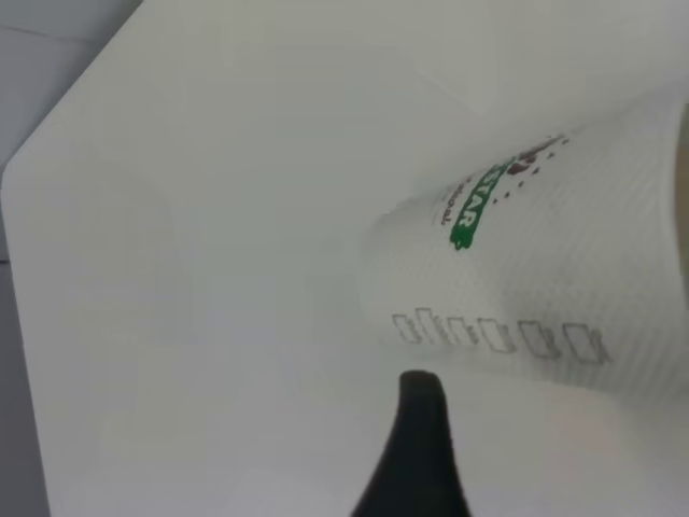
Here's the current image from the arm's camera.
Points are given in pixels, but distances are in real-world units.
I'd like to know the distance between the point at (517, 102) and the point at (33, 31). No need to be exact.
38 cm
Could you estimate how far the point at (237, 123) is from the camera? No need to be exact.
37 cm
In this picture, how far from the camera is the point at (517, 102)? No need to be exact.
26 cm
